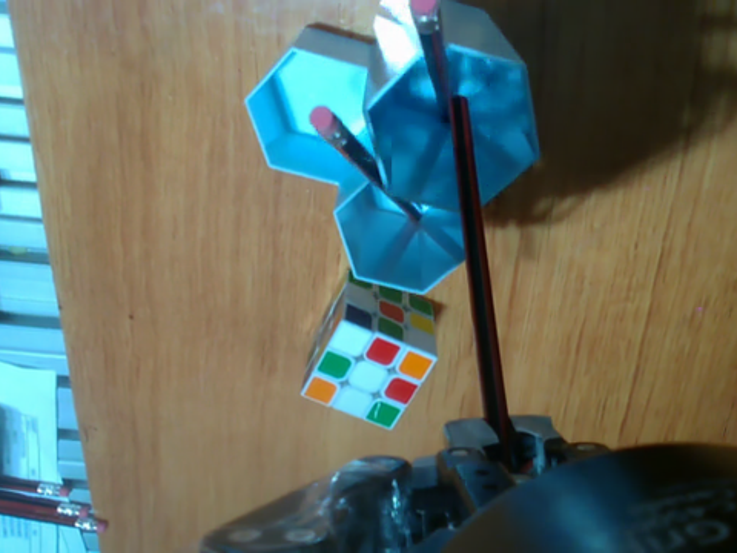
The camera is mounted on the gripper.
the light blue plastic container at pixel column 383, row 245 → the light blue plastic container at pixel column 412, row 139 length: 82 millimeters
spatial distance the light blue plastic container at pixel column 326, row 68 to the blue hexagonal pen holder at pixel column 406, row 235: 91 millimeters
